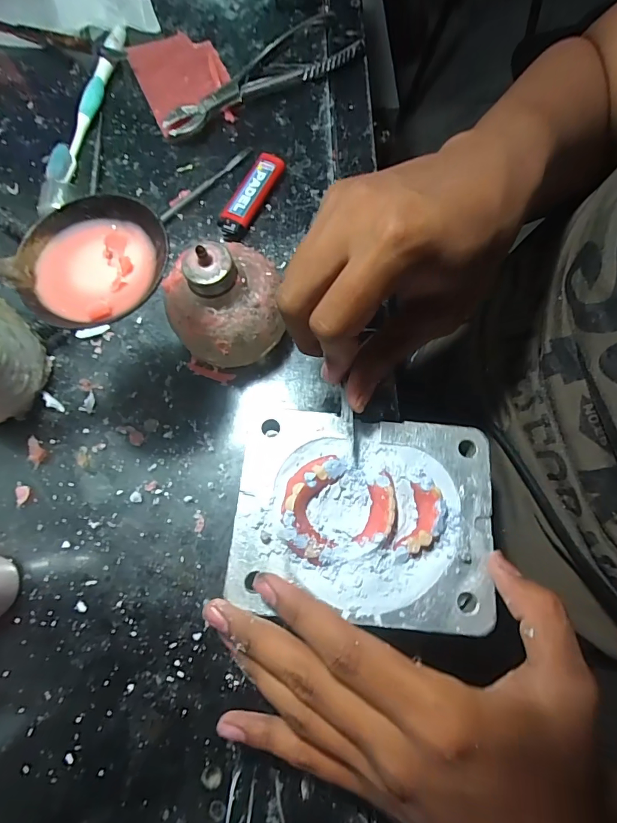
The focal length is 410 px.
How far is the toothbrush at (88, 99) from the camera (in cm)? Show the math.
Edge pixels: (117, 25), (56, 180)
Real size across the view ≈ 14.4 cm
Size in the image = √((117 − 56)² + (180 − 25)²) = 167 px
Depth = focal length × real size ÷ size in the image = 410 × 14.4 ÷ 167 = 35.4 cm
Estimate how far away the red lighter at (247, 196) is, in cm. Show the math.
Edge pixels: (277, 156), (223, 239)
Real size across the view ≈ 7.7 cm
Size in the image = √((277 − 223)² + (239 − 156)²) = 99 px
Depth = focal length × real size ÷ size in the image = 410 × 7.7 ÷ 99 = 31.9 cm
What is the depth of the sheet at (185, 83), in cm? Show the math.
Edge pixels: (126, 54), (167, 136)
Real size across the view ≈ 8.2 cm
Size in the image = √((167 − 126)² + (136 − 54)²) = 92 px
Depth = focal length × real size ÷ size in the image = 410 × 8.2 ÷ 92 = 36.5 cm
